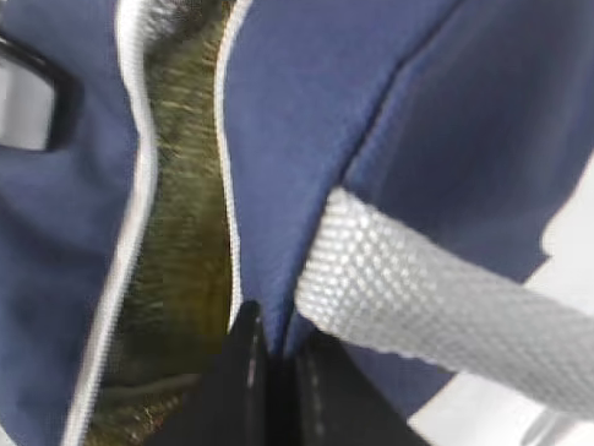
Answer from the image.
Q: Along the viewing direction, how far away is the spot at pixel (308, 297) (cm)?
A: 9.3 cm
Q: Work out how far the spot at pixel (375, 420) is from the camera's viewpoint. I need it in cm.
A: 7.8 cm
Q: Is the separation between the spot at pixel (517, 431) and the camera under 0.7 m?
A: yes
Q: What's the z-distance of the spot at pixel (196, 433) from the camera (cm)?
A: 7.4 cm
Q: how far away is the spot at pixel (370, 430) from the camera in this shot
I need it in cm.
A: 7.5 cm
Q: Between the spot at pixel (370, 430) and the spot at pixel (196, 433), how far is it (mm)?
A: 21 mm
